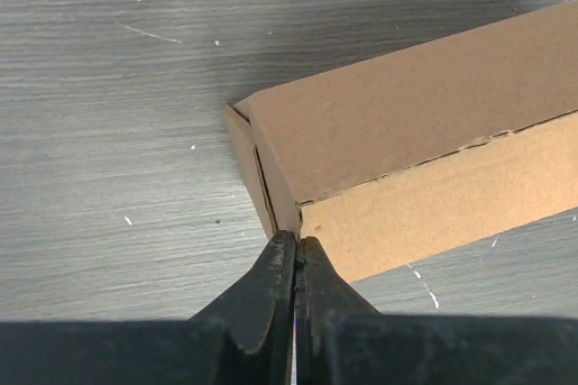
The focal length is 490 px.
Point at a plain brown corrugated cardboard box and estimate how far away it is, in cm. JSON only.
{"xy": [424, 147], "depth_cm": 15.9}
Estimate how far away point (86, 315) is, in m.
0.355
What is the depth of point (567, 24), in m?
0.180
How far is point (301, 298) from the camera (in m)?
0.094
